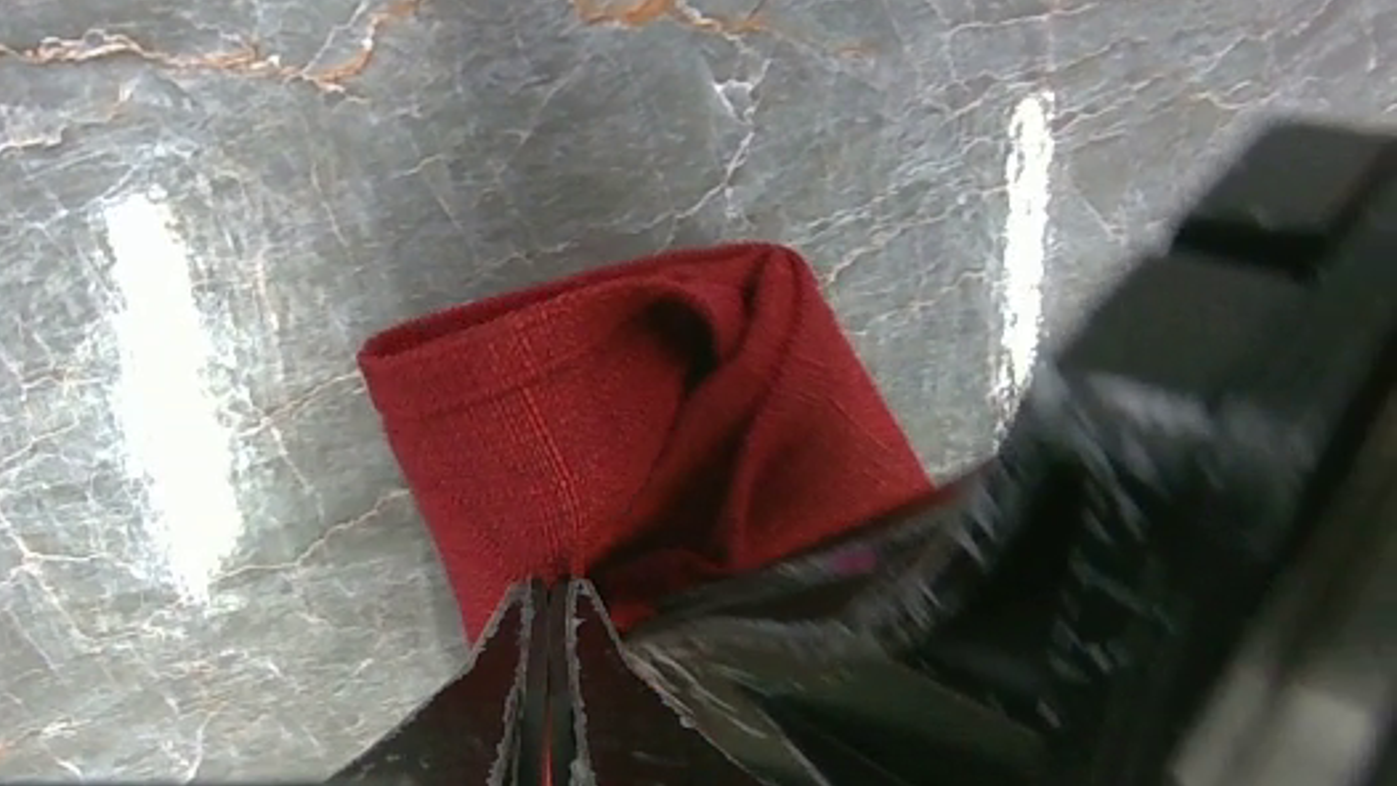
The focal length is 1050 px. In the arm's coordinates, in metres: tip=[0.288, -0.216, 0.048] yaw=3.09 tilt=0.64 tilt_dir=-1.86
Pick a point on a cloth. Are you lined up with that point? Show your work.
Cloth: at (657, 426)
Going straight down, the gripper lands at: (516, 526)
Gap right in the image ≈ 0.018 m
Gap up in the image ≈ 0.023 m
Image right, in the arm's axes = (cos(yaw), sin(yaw)) = (cos(3.09), sin(3.09)) = (-0.999, 0.052)
Image up, in the arm's axes = (-sin(yaw), cos(yaw)) = (-0.052, -0.999)
Move = gap right · image right + gap up · image up = 0.018 · (-0.999, 0.052) + 0.023 · (-0.052, -0.999) = (-0.019, -0.022) m
Target = tip + move = (0.288, -0.216) + (-0.019, -0.022) = (0.269, -0.238) m
Distance to move = √((-0.019)² + (-0.022)²) = 0.029 m
Lined up (within 0.02 m)? 0.029 ≥ 0.02, so no
